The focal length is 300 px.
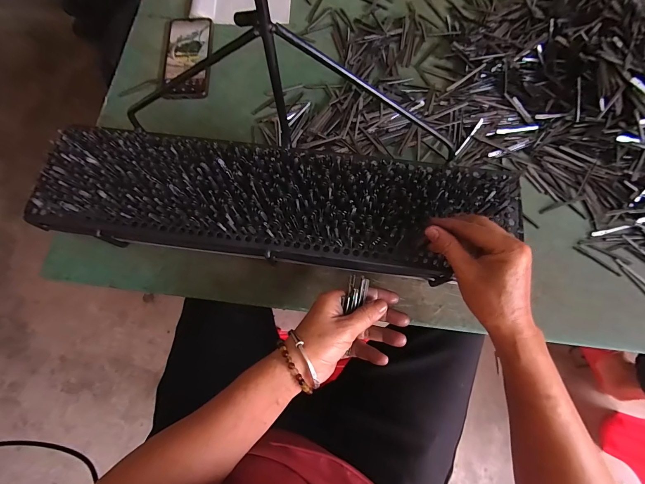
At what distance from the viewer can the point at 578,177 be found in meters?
0.442

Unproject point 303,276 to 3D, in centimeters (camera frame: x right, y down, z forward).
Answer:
(-2.7, 4.7, 41.5)

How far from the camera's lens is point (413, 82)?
50.1 cm

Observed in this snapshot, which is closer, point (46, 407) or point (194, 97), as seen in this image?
point (194, 97)

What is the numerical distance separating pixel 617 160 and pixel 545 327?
26.4 centimetres

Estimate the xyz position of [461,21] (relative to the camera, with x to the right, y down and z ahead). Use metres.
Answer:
(0.247, -0.391, 0.531)

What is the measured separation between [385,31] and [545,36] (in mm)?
251

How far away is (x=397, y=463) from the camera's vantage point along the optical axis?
0.377 m

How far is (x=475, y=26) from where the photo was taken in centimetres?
52.2

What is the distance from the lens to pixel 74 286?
1029 mm

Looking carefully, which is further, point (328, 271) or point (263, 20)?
point (328, 271)

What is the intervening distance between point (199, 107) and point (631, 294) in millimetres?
690

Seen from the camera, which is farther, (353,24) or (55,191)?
(353,24)

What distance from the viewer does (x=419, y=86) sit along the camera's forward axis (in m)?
0.498

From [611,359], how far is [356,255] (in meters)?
1.026

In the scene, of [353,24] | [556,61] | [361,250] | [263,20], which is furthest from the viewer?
[353,24]

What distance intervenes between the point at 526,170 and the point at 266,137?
0.399 metres

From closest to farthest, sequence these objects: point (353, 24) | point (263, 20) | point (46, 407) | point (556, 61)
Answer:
point (263, 20) → point (556, 61) → point (353, 24) → point (46, 407)

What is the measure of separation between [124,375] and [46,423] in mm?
272

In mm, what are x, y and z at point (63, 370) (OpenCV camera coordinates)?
(-856, 425, 991)

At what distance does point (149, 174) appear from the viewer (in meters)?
0.363

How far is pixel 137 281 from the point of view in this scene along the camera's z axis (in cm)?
42.0

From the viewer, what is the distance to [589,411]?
95.3cm
